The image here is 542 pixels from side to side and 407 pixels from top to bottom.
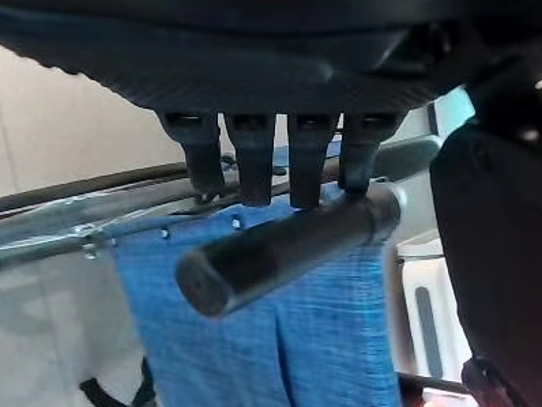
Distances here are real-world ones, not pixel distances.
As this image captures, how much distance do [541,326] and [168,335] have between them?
0.476 m

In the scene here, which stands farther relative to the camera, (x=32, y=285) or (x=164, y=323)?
(x=32, y=285)

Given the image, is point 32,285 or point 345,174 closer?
point 345,174

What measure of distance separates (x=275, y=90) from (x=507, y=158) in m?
0.039

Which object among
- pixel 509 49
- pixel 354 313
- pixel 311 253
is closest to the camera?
pixel 509 49

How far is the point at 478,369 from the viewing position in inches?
3.54

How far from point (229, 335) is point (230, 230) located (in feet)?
0.341

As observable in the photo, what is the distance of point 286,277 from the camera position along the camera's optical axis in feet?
0.468

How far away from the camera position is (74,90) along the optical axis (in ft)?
2.761

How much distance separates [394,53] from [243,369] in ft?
1.223

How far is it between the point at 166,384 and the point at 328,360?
0.318 meters

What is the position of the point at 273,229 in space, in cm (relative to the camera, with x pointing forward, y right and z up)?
(14.7, 0.0, -0.9)

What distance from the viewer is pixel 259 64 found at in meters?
0.065

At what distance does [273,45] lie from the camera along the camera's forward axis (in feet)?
0.194

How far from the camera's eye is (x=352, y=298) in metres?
0.266

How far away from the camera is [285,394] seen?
1.117ft

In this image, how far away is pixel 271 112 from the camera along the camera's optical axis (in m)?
0.085

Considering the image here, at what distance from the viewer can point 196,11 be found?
0.054 metres

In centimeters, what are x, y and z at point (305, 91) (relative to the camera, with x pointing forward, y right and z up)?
(7.3, 0.6, 1.9)

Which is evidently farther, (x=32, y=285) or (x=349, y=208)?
(x=32, y=285)

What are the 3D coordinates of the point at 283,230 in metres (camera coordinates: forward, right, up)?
(0.148, 0.004, -0.010)

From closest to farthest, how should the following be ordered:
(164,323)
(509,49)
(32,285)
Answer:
(509,49) < (164,323) < (32,285)

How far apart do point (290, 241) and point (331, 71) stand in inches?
3.44
